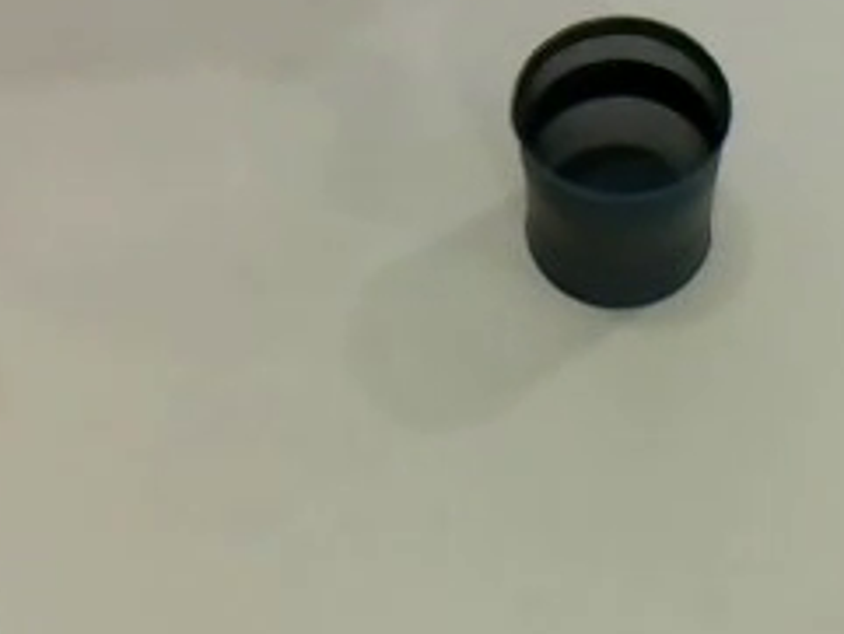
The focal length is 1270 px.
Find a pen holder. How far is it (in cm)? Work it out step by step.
Location: (618, 99)
Edge pixels: (621, 19), (621, 306)
Size in the image = 306 - 19 = 287 px
Real size: about 11.9 cm
Distance = focal length * real size / size in the image = 1270 * 11.9 / 287 = 52.7 cm
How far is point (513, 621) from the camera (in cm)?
49.9
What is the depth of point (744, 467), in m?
0.52
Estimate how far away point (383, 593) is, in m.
0.51
